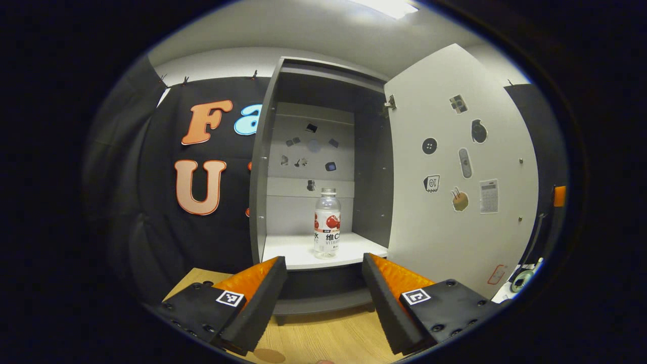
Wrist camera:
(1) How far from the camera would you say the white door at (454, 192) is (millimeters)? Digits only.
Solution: 219
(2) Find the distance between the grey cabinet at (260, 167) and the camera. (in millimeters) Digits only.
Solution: 312
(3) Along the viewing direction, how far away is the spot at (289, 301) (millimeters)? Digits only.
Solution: 364
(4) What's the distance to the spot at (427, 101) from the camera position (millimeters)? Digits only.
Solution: 268
